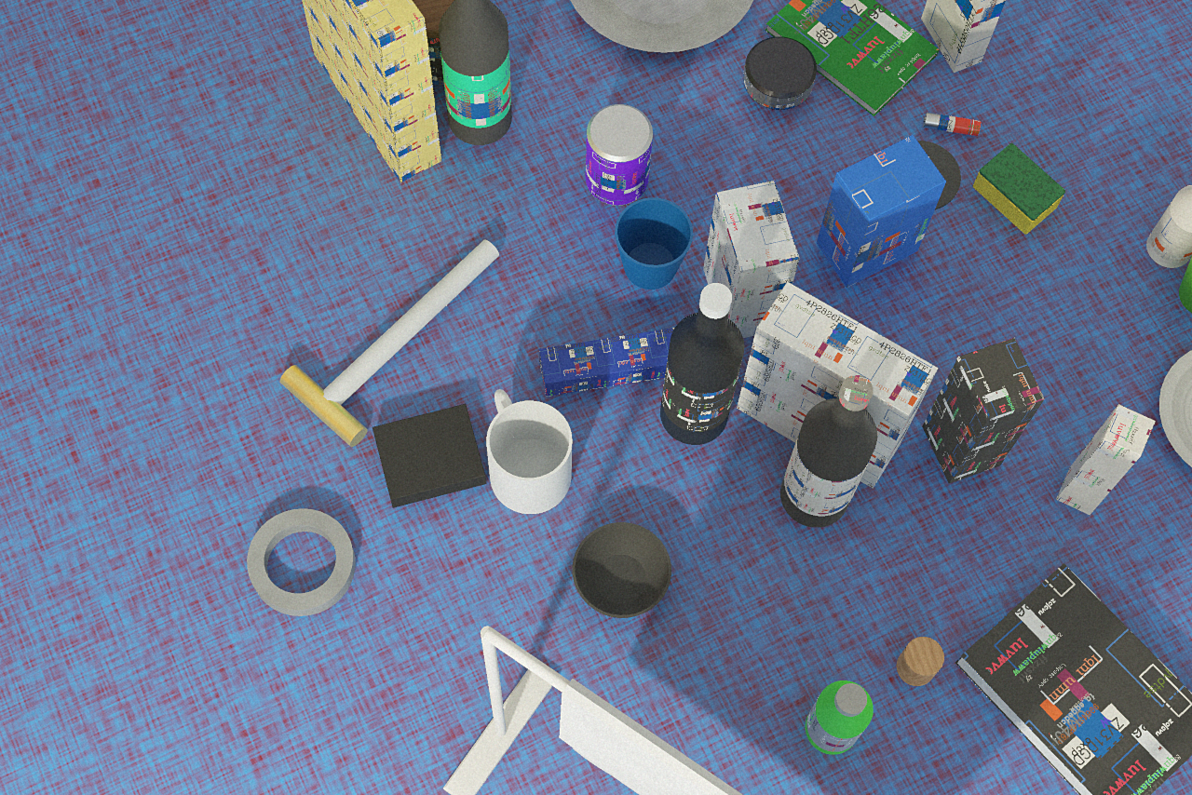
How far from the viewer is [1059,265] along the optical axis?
2.086m

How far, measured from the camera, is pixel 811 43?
217.7cm

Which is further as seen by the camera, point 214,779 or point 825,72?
point 825,72

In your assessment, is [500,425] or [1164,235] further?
[1164,235]

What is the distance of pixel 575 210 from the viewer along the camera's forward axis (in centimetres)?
210.0

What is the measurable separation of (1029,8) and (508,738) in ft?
3.600

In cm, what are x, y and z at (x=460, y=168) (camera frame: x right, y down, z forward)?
(-15.9, -26.8, 211.8)

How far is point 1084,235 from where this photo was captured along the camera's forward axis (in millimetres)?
2101

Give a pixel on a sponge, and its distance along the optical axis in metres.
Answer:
(1019, 188), 2.077 metres

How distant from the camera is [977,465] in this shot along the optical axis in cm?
195.5

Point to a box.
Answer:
(817, 367)

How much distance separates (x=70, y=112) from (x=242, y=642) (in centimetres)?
68.8

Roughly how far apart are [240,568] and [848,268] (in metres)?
0.748

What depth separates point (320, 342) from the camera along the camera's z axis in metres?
2.031

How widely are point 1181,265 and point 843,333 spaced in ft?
1.706

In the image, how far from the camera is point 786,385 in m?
1.884

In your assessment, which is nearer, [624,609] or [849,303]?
[624,609]

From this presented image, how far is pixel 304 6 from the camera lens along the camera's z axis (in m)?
2.073

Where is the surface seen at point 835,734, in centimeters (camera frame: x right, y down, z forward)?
(23.7, 33.3, 178.4)
